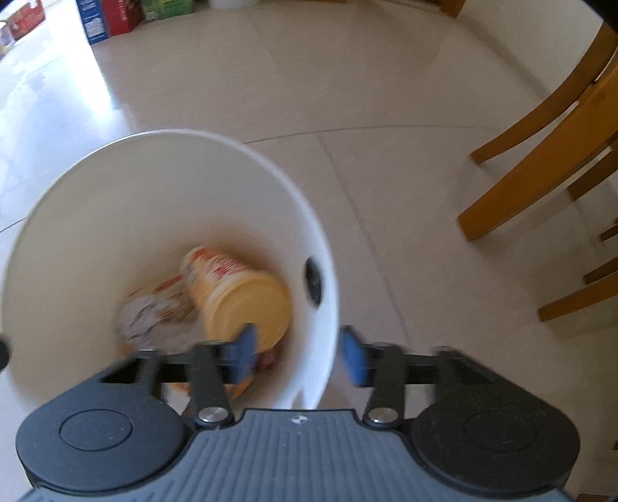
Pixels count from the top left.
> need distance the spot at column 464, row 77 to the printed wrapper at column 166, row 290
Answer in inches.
46.1
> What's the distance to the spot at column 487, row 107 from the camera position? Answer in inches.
28.6
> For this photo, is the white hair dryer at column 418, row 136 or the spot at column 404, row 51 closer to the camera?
white hair dryer not found
